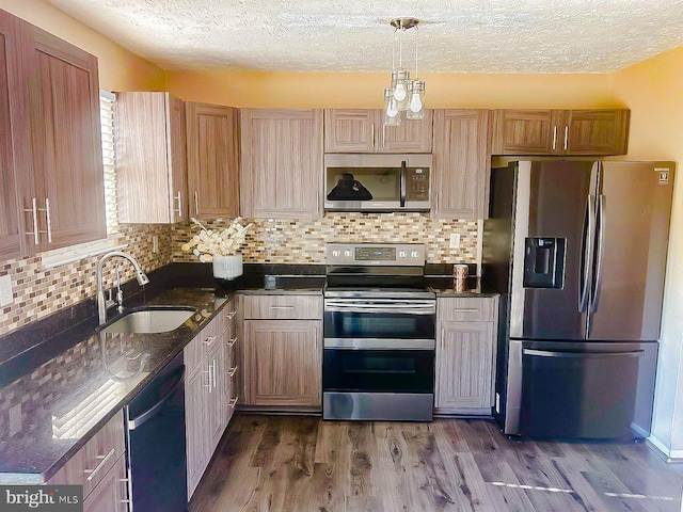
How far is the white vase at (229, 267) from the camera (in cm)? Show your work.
Endpoints: (212, 267), (243, 267)
Actual span ≈ 21.5 cm
Apparent span = 243 − 212 = 31 px
Focal length ≈ 490 px
Depth = focal length × actual span / apparent span = 490 × 21.5 / 31 = 339.8 cm
